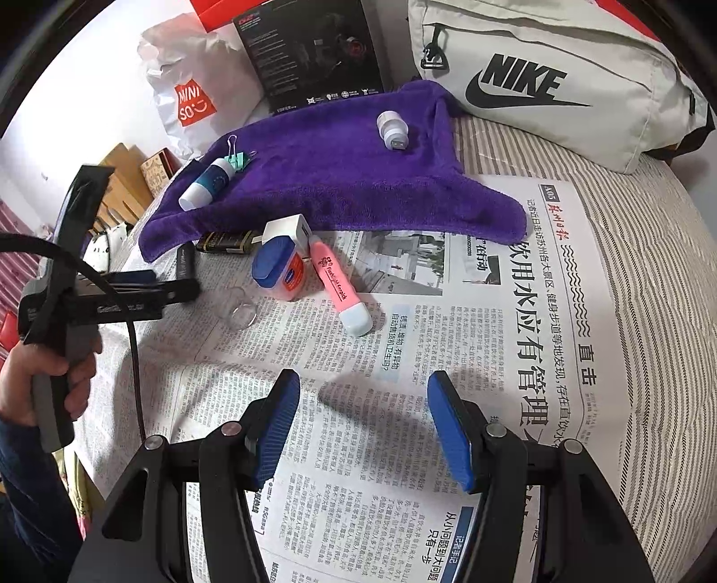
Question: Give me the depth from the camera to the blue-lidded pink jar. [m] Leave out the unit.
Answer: 0.159

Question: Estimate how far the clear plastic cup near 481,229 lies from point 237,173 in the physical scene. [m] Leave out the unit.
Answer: clear plastic cup not found

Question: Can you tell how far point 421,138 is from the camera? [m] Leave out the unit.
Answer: 0.244

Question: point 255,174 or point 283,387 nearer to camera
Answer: point 283,387

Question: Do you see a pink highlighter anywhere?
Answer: yes

